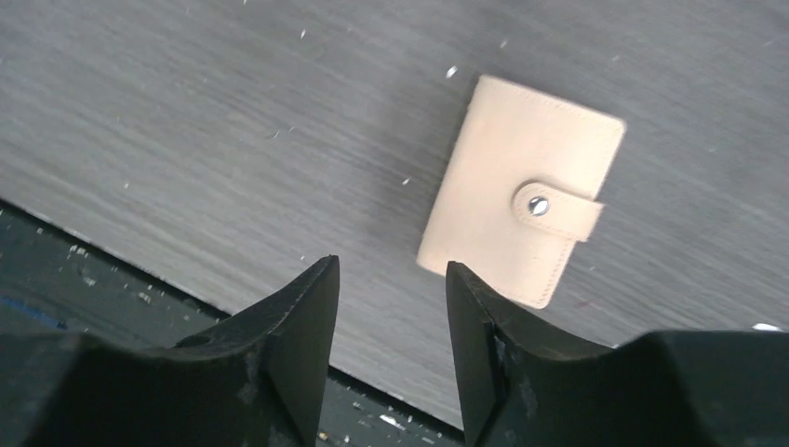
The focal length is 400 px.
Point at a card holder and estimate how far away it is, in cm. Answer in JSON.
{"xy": [516, 209], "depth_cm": 20.3}
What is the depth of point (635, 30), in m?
0.196
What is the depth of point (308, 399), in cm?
10.3
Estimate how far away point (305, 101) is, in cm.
21.9
